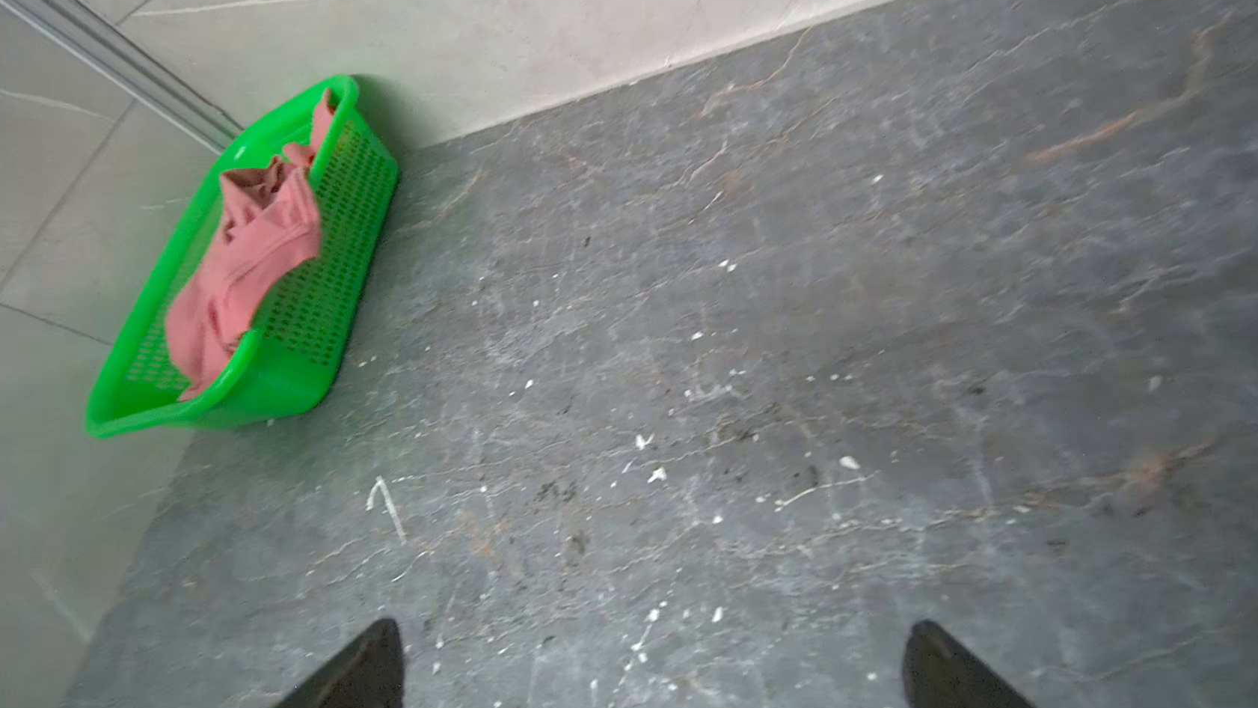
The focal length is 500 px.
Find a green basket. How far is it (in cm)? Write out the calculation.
Position in the image: (277, 377)
Edge pixels: (190, 426), (356, 108)
Size in pixels = √((356 − 190)² + (426 − 108)²) = 359 px
Physical size ≈ 33.2 cm
Depth = focal length × physical size / size in pixels = 500 × 33.2 / 359 = 46.2 cm
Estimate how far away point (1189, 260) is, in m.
0.24
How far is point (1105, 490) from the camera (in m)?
0.22
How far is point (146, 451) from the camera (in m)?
0.59
